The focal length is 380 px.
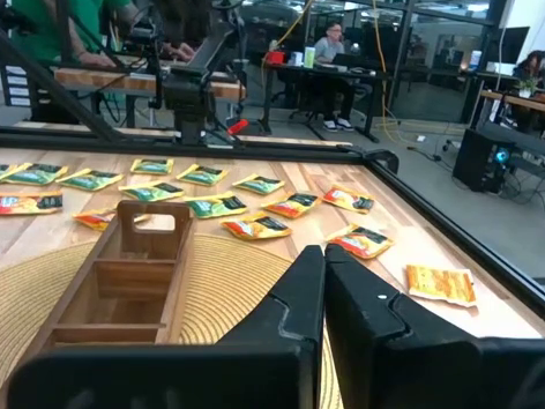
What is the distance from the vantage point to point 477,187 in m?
3.110

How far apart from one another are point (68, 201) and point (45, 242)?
10.9 cm

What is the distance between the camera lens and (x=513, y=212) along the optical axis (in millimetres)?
2834

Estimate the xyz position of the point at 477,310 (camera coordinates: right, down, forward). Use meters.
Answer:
(0.213, 0.110, 0.373)

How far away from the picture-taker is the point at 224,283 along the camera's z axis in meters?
0.376

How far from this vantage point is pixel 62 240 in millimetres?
422

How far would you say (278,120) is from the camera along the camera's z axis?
4.271m

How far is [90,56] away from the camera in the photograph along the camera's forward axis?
1675mm

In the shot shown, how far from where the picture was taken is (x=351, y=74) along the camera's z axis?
353.8cm

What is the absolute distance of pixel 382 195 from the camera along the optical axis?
648 mm

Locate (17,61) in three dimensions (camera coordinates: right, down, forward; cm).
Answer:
(-40.4, -22.7, 61.4)

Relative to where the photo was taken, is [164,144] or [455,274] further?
[164,144]

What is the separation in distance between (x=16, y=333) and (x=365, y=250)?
0.353 metres

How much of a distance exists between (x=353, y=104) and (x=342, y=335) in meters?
4.653

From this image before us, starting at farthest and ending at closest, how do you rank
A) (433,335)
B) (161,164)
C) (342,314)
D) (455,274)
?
1. (161,164)
2. (455,274)
3. (342,314)
4. (433,335)

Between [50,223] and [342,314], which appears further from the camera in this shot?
[50,223]

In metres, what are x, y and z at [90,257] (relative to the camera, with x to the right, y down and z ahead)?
(-0.150, 0.043, 0.316)

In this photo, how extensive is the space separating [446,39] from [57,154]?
14.998 feet

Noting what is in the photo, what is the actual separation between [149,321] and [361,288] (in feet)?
0.905

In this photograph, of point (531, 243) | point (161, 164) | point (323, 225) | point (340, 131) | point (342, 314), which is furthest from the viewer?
point (340, 131)

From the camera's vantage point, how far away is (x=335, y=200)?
0.600 m

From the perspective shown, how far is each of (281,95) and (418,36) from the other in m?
1.705

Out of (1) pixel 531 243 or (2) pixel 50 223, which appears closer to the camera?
(2) pixel 50 223
